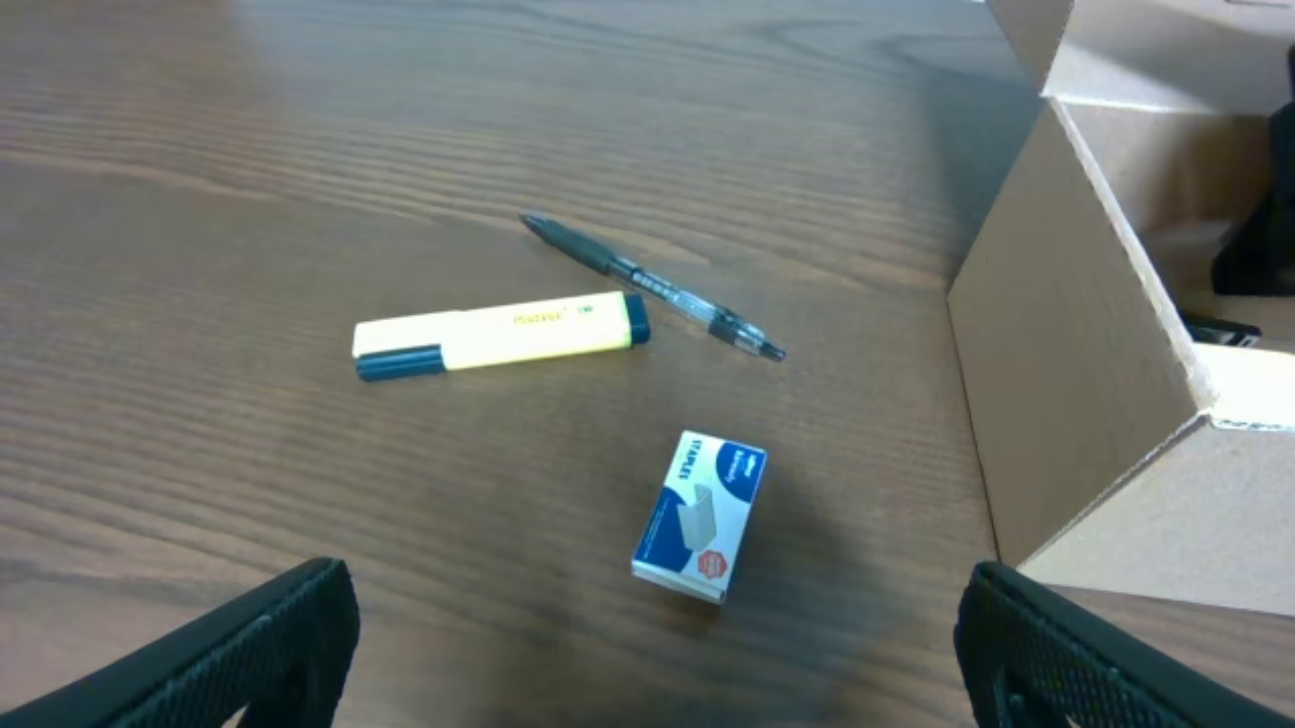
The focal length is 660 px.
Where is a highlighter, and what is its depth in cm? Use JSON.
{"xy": [541, 330], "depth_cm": 26.5}
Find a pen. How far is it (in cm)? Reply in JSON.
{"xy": [731, 330], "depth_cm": 27.7}
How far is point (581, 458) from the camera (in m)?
0.24
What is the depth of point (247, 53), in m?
0.43
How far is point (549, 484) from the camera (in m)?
0.24
